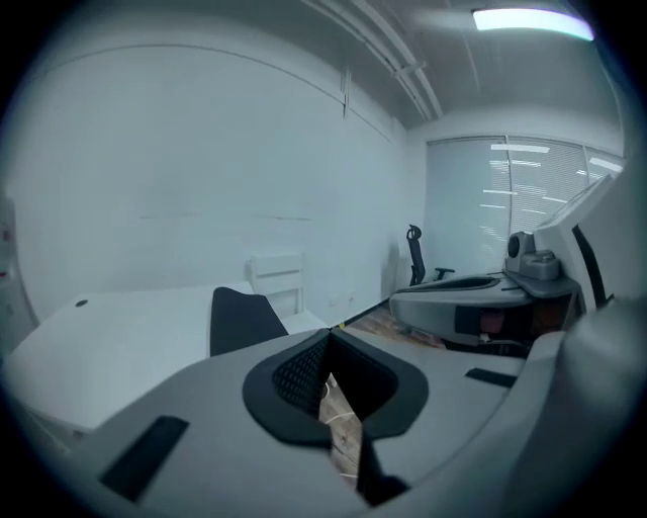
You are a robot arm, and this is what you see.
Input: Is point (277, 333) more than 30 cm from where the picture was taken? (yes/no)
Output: yes
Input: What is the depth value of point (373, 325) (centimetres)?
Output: ~149.8 cm
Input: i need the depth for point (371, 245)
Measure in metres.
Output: ~1.495 m
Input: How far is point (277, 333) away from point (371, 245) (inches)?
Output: ~51.7 in
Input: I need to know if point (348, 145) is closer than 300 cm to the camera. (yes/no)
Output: yes
